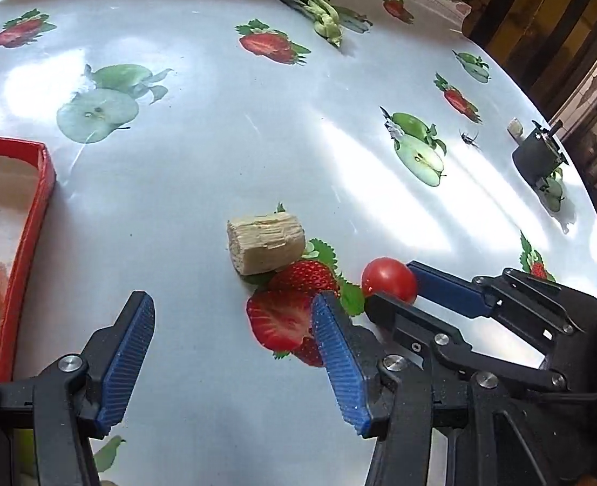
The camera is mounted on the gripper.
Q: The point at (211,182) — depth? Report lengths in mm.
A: 193 millimeters
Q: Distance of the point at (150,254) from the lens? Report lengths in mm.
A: 160 millimeters
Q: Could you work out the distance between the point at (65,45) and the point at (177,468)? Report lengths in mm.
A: 335 millimeters
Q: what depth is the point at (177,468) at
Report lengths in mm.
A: 119 millimeters
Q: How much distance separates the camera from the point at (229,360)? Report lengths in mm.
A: 152 millimeters
